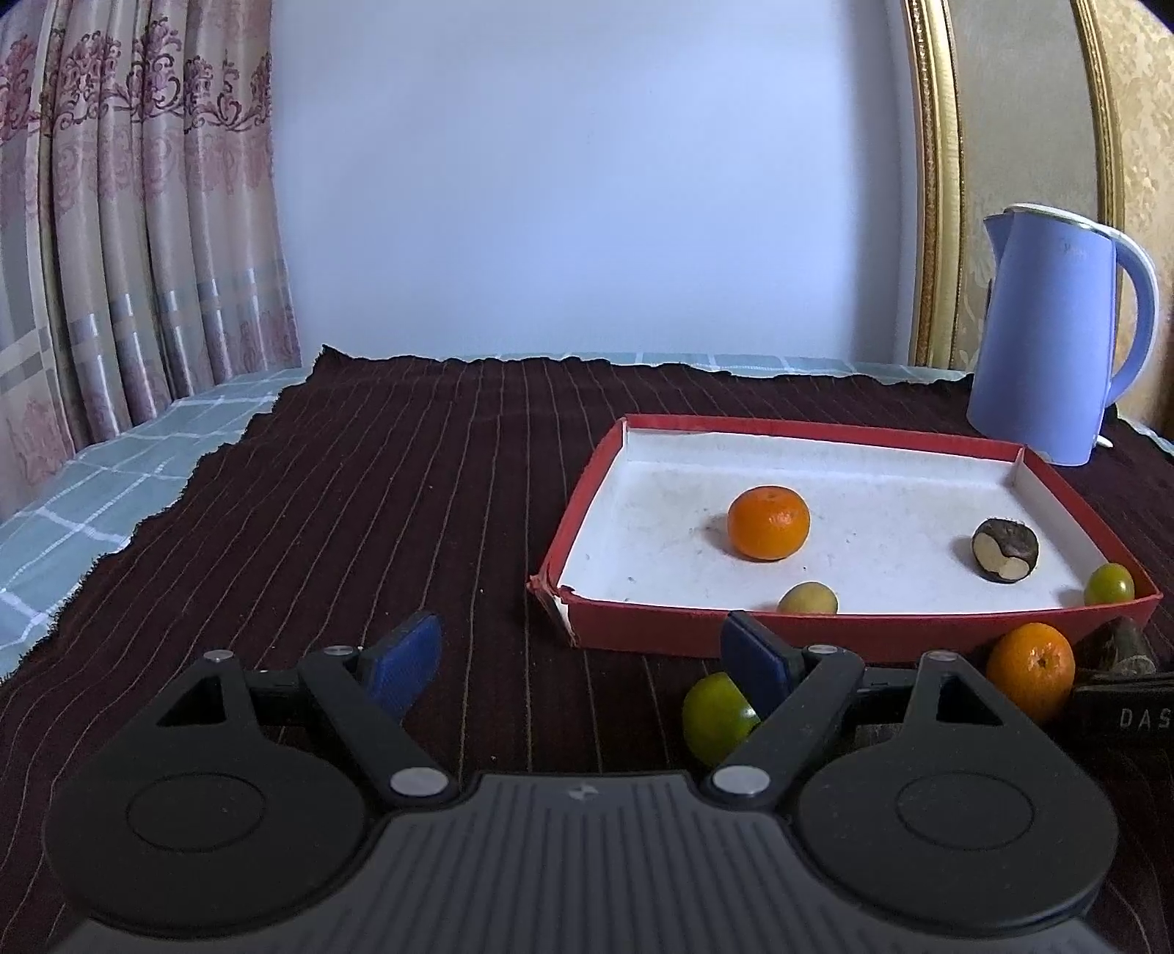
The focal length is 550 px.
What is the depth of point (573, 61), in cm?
71.9
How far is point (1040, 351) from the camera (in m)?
0.35
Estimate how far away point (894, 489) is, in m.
0.33
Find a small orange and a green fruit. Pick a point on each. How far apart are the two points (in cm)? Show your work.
Small orange: pixel (768, 521), depth ≈ 26.6 cm
Green fruit: pixel (719, 717), depth ≈ 16.4 cm
Gap across the image ≈ 7.6 cm
Depth gap = 26.6 - 16.4 = 10.2 cm
Straight-line distance = √(gap across the image² + depth gap²) = √(7.6² + 10.2²) = 12.7 cm
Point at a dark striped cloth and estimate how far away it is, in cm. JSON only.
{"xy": [393, 488], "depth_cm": 36.9}
